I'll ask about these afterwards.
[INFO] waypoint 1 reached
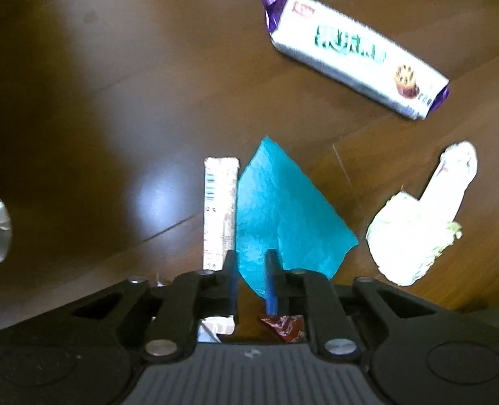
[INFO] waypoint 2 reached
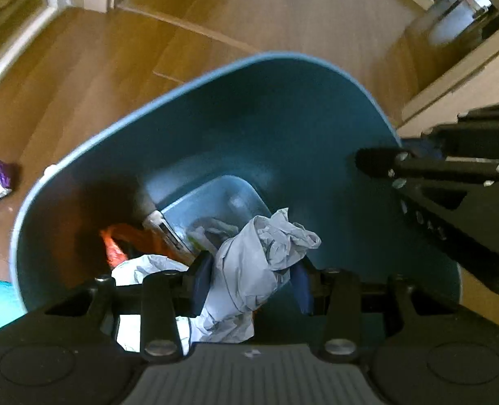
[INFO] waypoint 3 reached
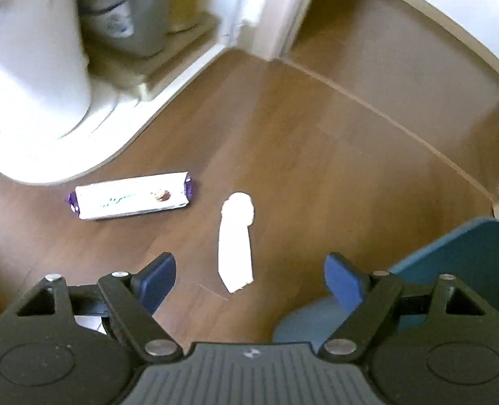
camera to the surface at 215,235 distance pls 0.473 m.
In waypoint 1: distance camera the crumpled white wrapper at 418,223 0.266 m.
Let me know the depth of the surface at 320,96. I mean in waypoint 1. 0.268 m.
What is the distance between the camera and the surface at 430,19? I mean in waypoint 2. 1.086 m.
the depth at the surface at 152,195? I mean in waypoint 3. 0.425 m.
